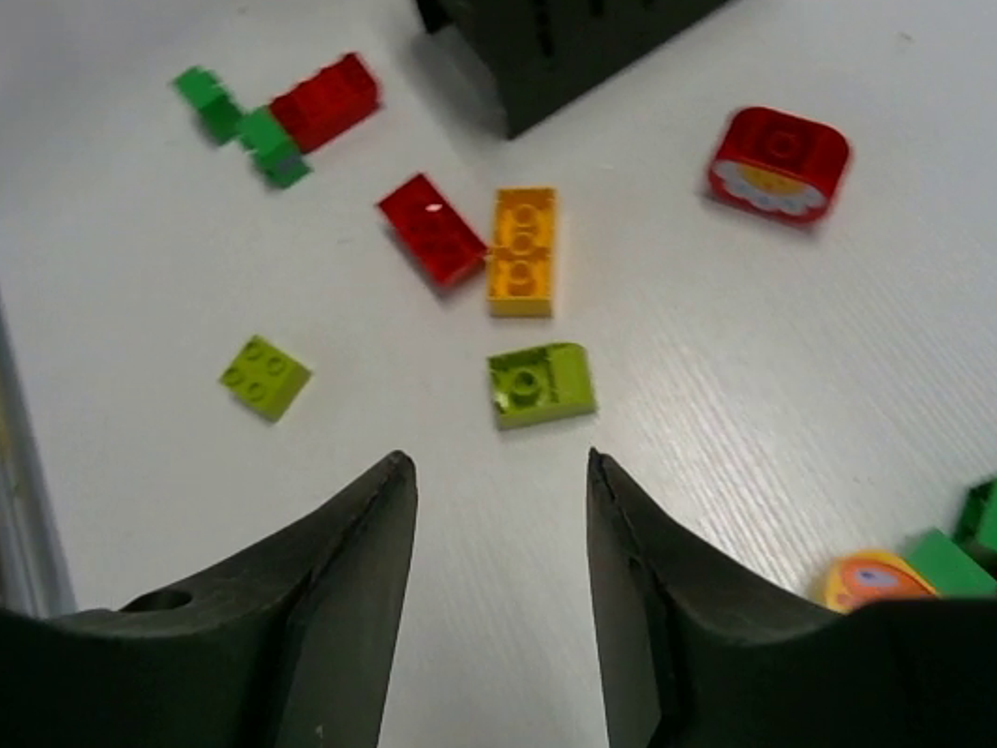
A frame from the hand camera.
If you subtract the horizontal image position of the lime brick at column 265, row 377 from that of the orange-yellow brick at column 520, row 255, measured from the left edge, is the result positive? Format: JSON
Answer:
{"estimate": "yes"}
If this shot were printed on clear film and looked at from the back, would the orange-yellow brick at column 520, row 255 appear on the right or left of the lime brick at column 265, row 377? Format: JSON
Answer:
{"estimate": "left"}
